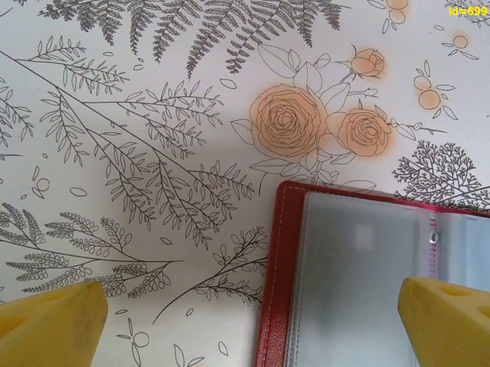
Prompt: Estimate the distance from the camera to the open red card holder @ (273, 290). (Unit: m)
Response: ~0.14 m

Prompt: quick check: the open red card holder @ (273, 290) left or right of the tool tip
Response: Right

